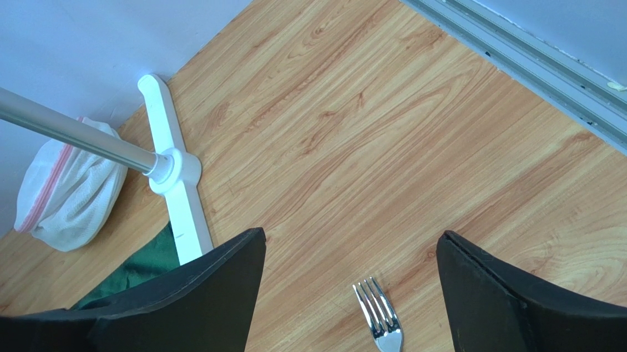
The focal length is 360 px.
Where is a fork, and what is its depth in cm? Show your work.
Location: (385, 328)
Endpoints: (375, 344), (402, 333)
Size in the image = sqrt((402 - 375)^2 + (344 - 333)^2) = 29 px
Physical size ≈ 2.2 cm
Distance from the camera = focal length * physical size / size in the image = 360 * 2.2 / 29 = 27.3 cm
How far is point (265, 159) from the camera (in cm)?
38.3
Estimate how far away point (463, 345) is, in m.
0.115
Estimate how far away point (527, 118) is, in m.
0.282
